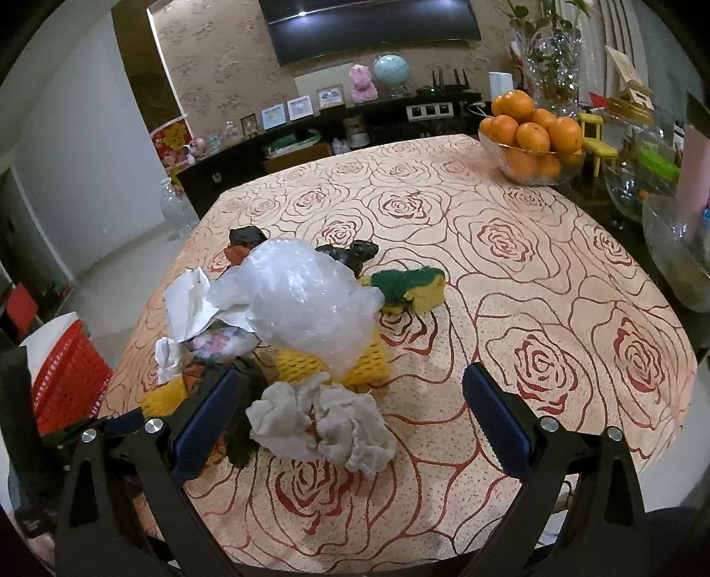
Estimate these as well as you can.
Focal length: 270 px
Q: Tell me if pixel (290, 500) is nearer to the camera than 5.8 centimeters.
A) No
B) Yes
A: A)
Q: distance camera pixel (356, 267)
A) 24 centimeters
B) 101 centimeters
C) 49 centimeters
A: A)
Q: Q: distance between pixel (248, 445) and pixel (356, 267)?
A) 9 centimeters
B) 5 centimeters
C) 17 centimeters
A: C)
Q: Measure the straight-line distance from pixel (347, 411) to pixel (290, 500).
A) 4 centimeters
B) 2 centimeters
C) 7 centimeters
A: C)
